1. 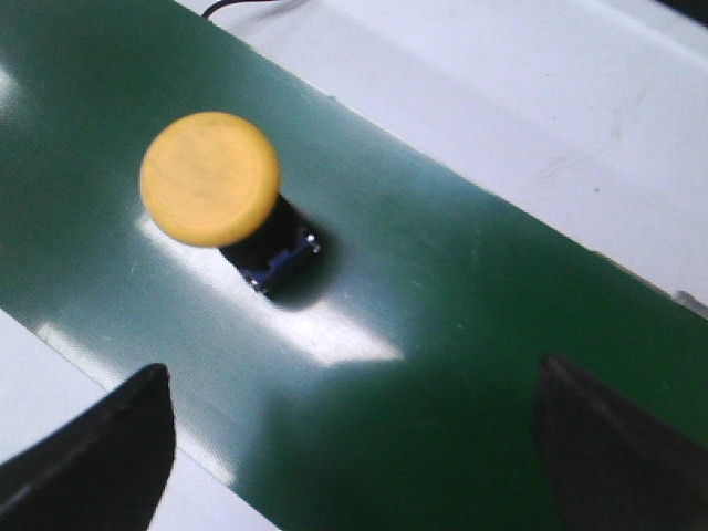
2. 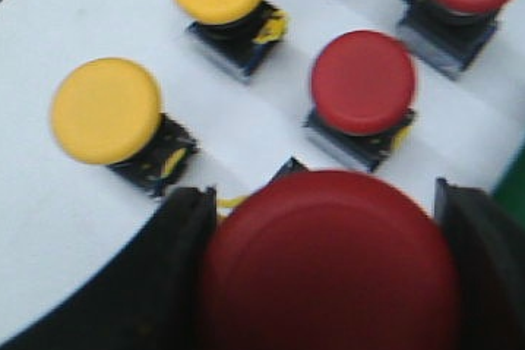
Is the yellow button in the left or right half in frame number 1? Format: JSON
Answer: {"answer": "left"}
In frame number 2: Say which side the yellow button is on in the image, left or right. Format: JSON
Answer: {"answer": "left"}
